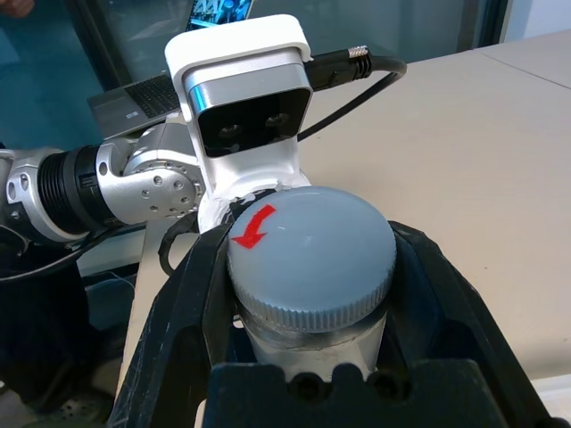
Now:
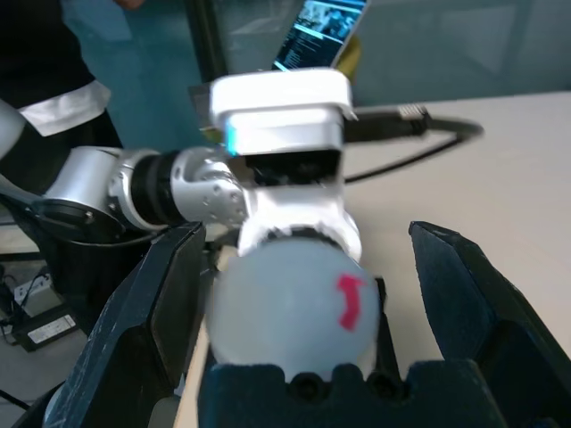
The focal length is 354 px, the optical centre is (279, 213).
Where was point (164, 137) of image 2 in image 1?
hidden
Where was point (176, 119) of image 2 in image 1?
[87, 139]
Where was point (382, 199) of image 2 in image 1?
[312, 175]
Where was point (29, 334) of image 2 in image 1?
out of view
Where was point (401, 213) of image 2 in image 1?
[333, 185]
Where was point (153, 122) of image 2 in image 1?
[61, 147]
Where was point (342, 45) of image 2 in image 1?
hidden
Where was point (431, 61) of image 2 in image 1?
[334, 44]
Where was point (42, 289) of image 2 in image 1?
out of view
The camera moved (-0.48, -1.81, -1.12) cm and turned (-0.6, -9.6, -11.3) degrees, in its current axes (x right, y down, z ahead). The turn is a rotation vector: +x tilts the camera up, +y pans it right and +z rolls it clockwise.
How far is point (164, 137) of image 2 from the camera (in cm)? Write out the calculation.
Same point in image 1: hidden, so can't triangulate
Estimated depth ≈ 108.0 cm
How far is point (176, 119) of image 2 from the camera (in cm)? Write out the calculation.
Same point in image 1: (87, 139)
Lens distortion: small
Corrected for the turn = (87, 139) rotated by (0.6, 9.6, 11.3) degrees = (174, 112)
Parallax in y = 112 − 119 = -7 px, too small to triangulate
Estimated depth ≈ 103.8 cm
